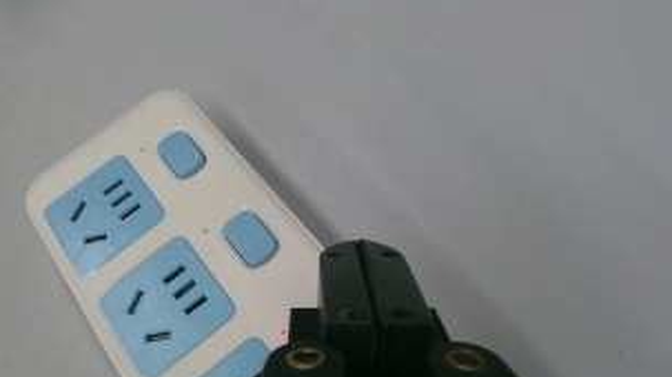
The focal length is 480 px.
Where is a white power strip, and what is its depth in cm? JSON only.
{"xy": [185, 251], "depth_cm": 15.0}
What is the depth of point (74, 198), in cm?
16.5
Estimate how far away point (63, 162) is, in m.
0.172
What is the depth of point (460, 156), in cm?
17.9
